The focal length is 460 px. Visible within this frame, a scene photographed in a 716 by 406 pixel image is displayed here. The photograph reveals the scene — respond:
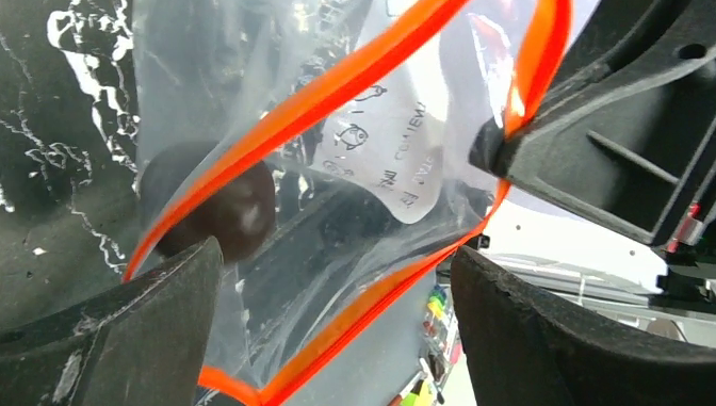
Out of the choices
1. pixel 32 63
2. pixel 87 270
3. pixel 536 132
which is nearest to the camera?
pixel 536 132

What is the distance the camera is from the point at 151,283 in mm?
101

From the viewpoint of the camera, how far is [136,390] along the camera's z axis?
89mm

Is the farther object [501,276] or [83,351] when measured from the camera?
[501,276]

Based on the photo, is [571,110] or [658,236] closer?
[571,110]

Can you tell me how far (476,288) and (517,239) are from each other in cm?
40.6

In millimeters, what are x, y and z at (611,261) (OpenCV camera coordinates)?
(267, 62, 497)

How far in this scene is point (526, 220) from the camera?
0.50 metres

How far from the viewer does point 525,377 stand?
0.09 metres

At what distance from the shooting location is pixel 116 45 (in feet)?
0.89

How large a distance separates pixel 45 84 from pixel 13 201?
0.213 feet

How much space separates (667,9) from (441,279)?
0.74 m

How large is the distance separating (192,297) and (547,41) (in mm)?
112

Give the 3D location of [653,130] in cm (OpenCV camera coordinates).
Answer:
(10.5, -2.6, 16.6)

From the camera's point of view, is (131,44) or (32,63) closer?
(32,63)

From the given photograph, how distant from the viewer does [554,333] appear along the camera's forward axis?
0.251 feet

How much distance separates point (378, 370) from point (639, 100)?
596 mm

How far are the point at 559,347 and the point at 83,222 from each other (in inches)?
10.78

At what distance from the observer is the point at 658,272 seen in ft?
1.62

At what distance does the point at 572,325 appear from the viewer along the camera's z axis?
0.265 feet

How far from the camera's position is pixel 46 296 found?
251mm

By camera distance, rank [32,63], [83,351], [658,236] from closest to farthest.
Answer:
1. [83,351]
2. [658,236]
3. [32,63]

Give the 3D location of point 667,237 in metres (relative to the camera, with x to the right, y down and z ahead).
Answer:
(0.110, 0.012, 0.168)
